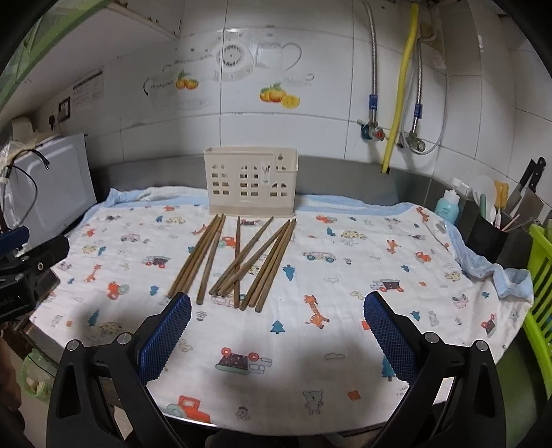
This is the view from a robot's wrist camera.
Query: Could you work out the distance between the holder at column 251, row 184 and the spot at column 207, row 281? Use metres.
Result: Looks like 0.220 m.
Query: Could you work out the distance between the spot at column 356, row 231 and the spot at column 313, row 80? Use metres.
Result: Looks like 0.383 m.
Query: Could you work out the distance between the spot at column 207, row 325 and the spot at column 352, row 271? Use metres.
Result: Looks like 0.230 m.
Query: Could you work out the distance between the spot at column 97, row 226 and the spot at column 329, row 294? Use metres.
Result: Looks like 0.548 m.
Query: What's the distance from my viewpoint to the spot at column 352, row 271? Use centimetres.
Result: Estimated at 32.1 cm.
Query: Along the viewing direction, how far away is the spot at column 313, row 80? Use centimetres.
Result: It's roughly 41.8 cm from the lens.
